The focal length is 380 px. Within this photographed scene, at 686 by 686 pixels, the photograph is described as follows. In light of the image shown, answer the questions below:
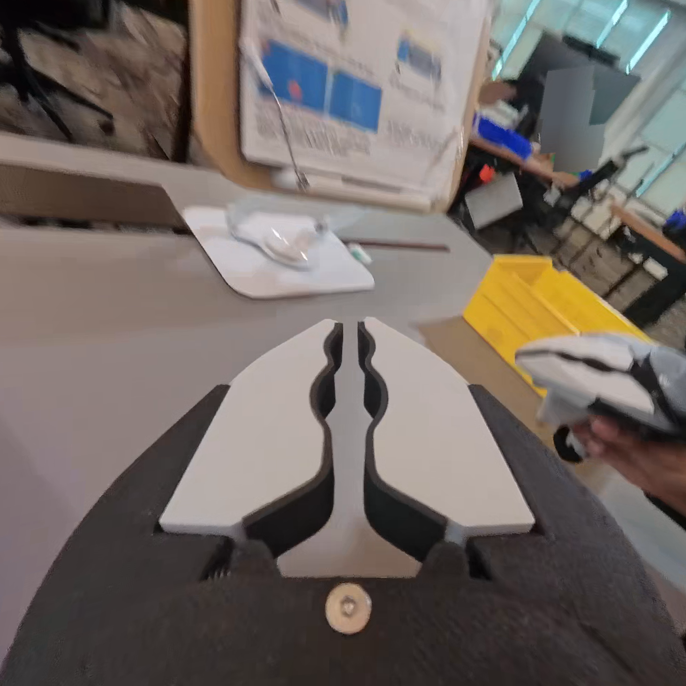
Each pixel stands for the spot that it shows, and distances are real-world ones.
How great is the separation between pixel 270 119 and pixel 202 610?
0.325 metres

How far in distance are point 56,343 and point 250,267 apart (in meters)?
0.211

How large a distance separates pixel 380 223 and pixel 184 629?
0.742 m

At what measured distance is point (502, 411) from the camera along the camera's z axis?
0.283 ft

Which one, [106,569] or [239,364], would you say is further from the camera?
[239,364]

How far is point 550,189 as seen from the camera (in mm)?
3485

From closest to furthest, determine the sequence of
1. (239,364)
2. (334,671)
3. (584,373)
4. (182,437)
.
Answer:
1. (334,671)
2. (182,437)
3. (584,373)
4. (239,364)

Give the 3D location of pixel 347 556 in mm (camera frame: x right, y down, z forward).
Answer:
(4, 148, 259)

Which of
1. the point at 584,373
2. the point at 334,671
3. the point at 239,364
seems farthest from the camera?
the point at 239,364

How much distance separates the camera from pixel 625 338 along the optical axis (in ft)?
0.981

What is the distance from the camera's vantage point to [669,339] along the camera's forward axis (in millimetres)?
3633

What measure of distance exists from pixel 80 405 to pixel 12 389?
0.128ft

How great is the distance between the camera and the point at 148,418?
0.273 meters

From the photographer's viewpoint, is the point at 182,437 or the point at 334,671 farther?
the point at 182,437

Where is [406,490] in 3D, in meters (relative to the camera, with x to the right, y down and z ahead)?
(0.012, 0.027, 0.069)

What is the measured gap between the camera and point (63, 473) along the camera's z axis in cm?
22.7

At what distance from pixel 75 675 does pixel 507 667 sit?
0.051m

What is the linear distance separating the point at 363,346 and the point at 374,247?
0.553 metres

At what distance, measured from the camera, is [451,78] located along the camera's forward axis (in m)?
0.409

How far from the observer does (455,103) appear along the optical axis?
0.425 meters

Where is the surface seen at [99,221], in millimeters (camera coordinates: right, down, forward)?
(-251, -126, 401)

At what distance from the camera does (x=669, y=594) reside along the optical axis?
354 millimetres

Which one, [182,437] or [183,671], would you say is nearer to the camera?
[183,671]
